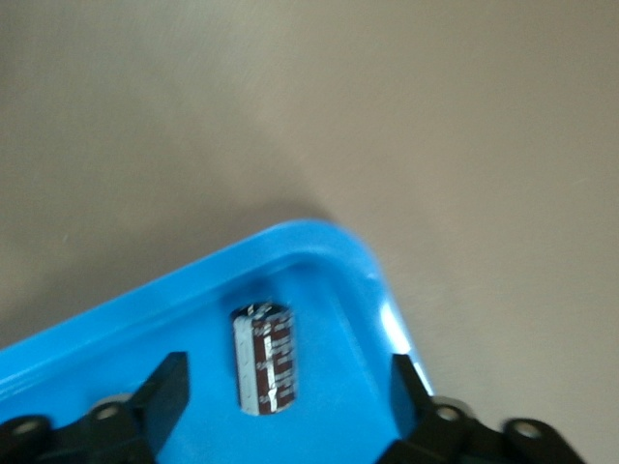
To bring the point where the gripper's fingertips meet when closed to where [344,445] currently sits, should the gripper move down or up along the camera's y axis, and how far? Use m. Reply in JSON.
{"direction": "down", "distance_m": 0.055}

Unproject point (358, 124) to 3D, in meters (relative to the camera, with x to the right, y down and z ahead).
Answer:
(0.023, -0.057, 0.190)

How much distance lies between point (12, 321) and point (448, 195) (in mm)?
232

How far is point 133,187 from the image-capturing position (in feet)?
0.61

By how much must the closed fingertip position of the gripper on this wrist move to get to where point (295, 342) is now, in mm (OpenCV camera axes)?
(1, -6, 34)

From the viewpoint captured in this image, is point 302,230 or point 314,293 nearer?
point 302,230

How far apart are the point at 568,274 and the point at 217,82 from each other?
21.6 cm

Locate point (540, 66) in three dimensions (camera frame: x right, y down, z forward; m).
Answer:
(0.119, -0.089, 0.195)

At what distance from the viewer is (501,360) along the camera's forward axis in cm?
21.2

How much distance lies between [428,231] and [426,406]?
0.10m

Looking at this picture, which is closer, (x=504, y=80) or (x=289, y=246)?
(x=289, y=246)

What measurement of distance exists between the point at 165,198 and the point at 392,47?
136 mm

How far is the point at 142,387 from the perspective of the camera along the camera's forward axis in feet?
0.40

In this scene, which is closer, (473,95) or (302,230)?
(302,230)

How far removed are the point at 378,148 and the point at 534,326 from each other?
0.14 m

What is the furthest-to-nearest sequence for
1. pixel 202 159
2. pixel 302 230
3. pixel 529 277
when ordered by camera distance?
pixel 529 277 > pixel 202 159 > pixel 302 230

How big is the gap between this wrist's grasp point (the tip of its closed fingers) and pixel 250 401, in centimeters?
3.8

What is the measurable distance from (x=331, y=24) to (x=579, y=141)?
14.7 cm

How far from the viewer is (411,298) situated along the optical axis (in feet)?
0.67

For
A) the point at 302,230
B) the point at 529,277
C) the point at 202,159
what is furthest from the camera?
the point at 529,277

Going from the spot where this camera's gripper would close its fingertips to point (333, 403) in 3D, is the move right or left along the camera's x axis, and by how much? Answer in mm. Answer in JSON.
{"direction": "right", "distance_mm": 22}

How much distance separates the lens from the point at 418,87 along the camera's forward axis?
0.626 feet

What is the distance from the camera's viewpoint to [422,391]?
122mm

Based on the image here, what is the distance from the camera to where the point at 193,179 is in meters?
0.19

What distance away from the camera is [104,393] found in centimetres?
19.2

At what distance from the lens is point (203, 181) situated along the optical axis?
187mm

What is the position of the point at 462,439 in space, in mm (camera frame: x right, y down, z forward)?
(39, 53, 97)
